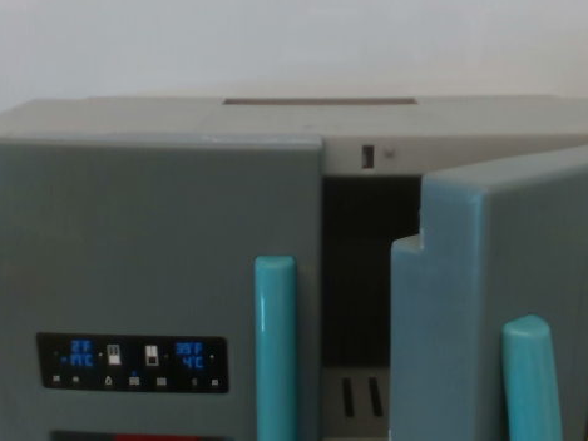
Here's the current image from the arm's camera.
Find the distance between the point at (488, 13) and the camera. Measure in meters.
Around 0.553 m.

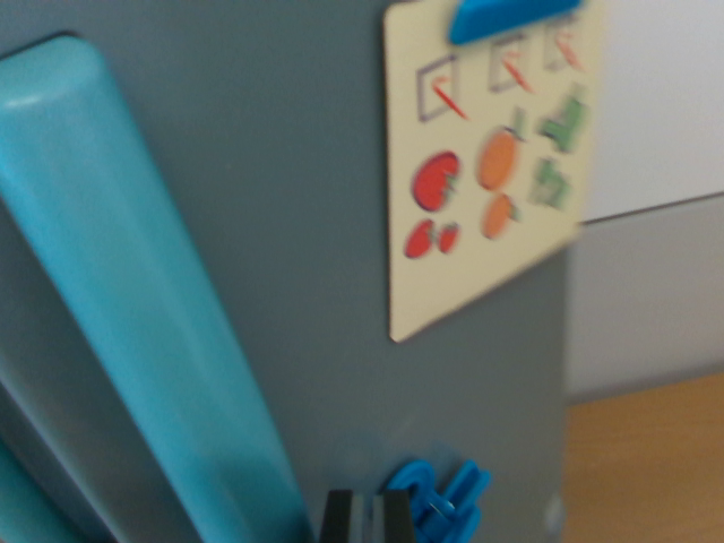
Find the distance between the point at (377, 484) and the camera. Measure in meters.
Around 0.188 m.

